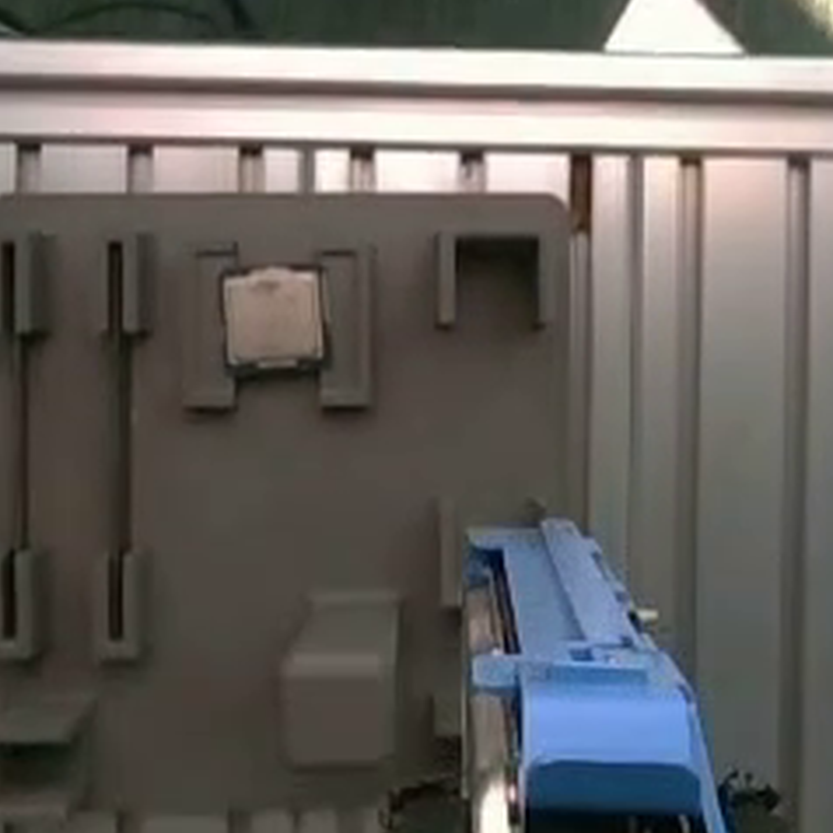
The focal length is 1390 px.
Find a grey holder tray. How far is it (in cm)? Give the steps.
Position in the image: (260, 400)
Edges: (278, 197), (278, 806)
Size in the image = 806 − 197 = 609 px
True size ≈ 21.6 cm
Distance from the camera = focal length × true size / size in the image = 1390 × 21.6 / 609 = 49.3 cm
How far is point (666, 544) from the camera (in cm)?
50.3
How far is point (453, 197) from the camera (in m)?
0.49
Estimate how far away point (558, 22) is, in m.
1.34
